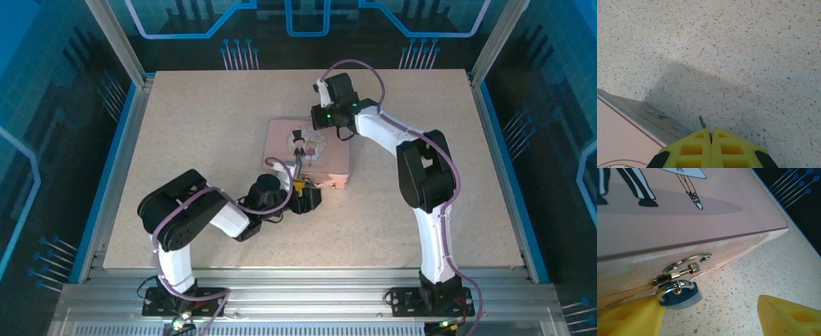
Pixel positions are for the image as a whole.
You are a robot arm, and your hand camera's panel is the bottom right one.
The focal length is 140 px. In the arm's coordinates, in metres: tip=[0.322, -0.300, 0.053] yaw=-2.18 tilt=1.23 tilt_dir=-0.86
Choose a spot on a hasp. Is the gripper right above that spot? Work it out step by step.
Hasp: at (682, 270)
Going straight down, the gripper lands at: (685, 314)
Gap right in the image ≈ -0.031 m
Gap up in the image ≈ 0.005 m
Image right, in the arm's axes = (cos(yaw), sin(yaw)) = (cos(-2.18), sin(-2.18)) = (-0.572, -0.820)
Image up, in the arm's axes = (-sin(yaw), cos(yaw)) = (0.820, -0.572)
Move = gap right × image right + gap up × image up = -0.031 × (-0.572, -0.820) + 0.005 × (0.820, -0.572) = (0.022, 0.023) m
Target = tip + move = (0.322, -0.300) + (0.022, 0.023) = (0.344, -0.277) m
Distance to move = √(0.022² + 0.023²) = 0.032 m
Lined up (within 0.02 m)? 0.032 ≥ 0.02, so no
